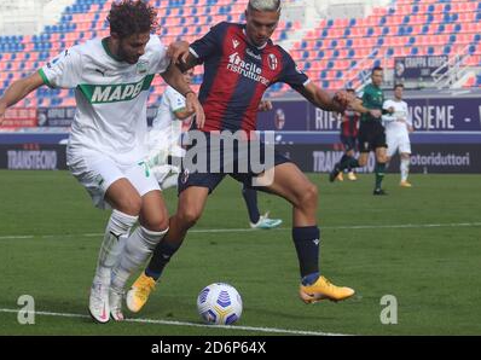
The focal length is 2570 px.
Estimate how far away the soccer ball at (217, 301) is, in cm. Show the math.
Endpoints: (196, 303), (242, 303)
Physical size ≈ 30.6 cm
Size in pixels = 242 - 196 = 46 px
Distance = focal length × physical size / size in pixels = 2570 × 30.6 / 46 = 1709.6 cm
